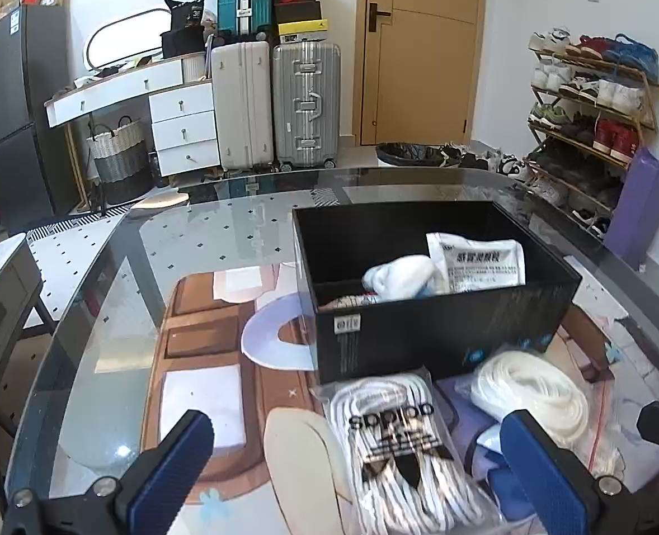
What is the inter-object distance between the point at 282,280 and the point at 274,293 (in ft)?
0.067

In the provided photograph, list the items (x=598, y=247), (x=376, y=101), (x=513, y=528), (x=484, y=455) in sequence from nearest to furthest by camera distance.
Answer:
(x=513, y=528) < (x=484, y=455) < (x=598, y=247) < (x=376, y=101)

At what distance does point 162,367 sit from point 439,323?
191mm

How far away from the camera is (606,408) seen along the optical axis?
0.174m

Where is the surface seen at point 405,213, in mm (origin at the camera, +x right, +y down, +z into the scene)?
(60, -44, 268)

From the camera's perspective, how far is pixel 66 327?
26.2 centimetres

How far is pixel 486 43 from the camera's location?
1948 mm

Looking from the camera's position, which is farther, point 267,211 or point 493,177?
point 493,177

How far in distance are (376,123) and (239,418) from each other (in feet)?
7.875

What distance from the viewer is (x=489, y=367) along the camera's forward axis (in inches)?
7.21

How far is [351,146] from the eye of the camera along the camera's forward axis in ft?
7.616

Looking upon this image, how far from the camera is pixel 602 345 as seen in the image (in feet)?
0.743

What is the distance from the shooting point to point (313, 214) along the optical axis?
0.253 m

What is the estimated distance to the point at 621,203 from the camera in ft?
3.298

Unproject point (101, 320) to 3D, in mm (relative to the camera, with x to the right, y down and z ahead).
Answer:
(-215, 42, 269)

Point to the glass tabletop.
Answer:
(136,287)

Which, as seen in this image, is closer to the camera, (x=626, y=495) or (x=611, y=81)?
(x=626, y=495)

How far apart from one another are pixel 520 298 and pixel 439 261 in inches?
2.28
